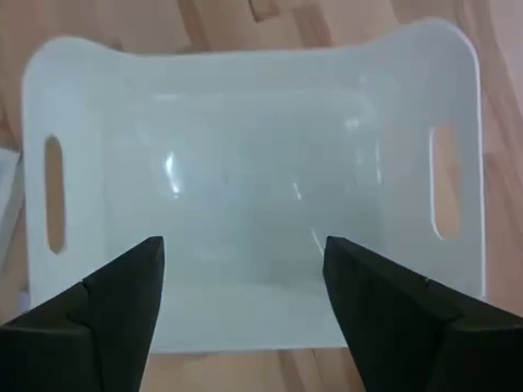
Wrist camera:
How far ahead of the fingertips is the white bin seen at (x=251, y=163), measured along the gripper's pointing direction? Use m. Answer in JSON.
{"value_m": 0.128}
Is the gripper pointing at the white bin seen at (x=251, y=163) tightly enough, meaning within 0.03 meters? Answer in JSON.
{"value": true}
